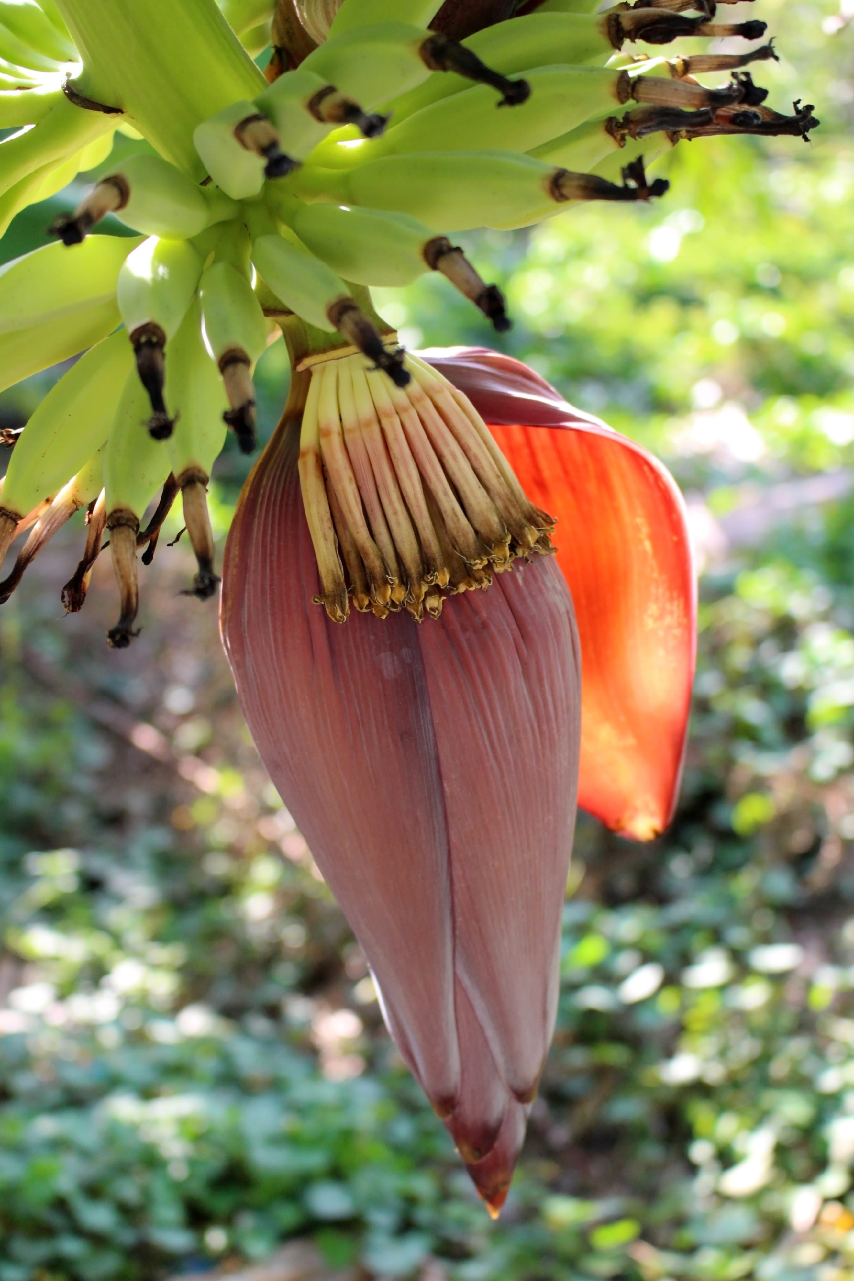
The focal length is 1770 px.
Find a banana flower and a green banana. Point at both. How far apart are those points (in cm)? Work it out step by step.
Banana flower: pixel (471, 739), depth ≈ 46.7 cm
Green banana: pixel (538, 113), depth ≈ 45.0 cm
Gap across the image ≈ 16.1 cm
Depth gap = 46.7 - 45.0 = 1.7 cm
Total distance = sqrt(gap across the image^2 + depth gap^2) = sqrt(16.1^2 + 1.7^2) = 16.2 cm
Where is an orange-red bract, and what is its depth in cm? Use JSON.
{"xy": [604, 582], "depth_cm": 56.5}
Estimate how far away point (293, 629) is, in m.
0.473
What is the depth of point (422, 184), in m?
0.449
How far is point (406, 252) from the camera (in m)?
0.428
